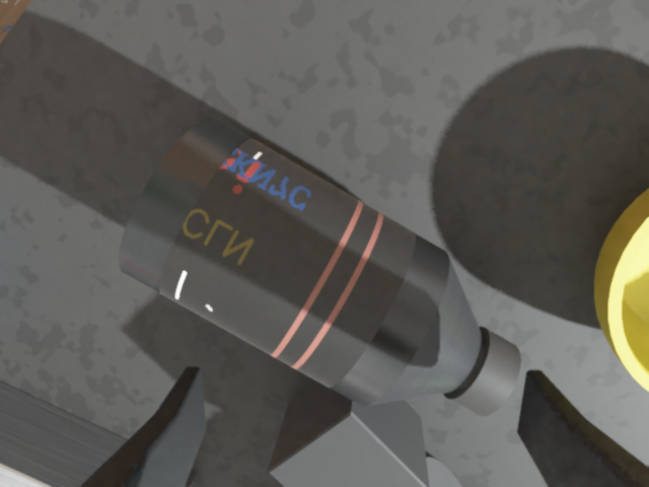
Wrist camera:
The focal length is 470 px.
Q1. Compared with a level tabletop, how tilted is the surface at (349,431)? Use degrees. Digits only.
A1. 0

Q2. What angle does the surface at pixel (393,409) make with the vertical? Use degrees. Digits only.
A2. 0

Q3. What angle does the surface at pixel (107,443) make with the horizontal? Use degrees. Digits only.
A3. 90

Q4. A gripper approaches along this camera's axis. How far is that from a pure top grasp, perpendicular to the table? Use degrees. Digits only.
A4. 18

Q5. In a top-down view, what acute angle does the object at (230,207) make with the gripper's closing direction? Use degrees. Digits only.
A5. 29

